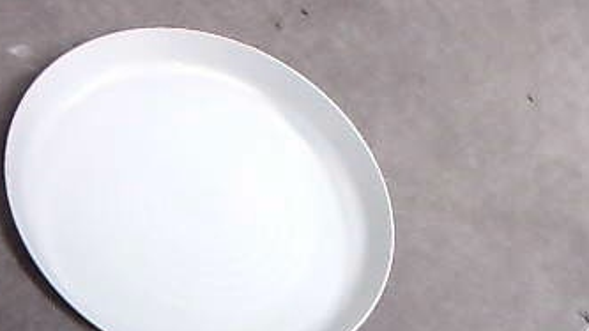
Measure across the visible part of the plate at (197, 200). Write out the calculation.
True size ≈ 18.7 cm
Edge pixels: (16, 110), (380, 292)
Size in the image = sqrt((380 - 16)^2 + (292 - 110)^2) = 407 px
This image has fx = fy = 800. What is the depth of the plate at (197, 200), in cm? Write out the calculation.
Depth = focal length * true size / size in the image = 800 * 18.7 / 407 = 36.8 cm
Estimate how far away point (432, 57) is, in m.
0.525
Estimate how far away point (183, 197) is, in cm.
39.0
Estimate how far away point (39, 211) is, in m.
0.351
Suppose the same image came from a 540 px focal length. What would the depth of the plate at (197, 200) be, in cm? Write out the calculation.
Depth = focal length * true size / size in the image = 540 * 18.7 / 407 = 24.8 cm
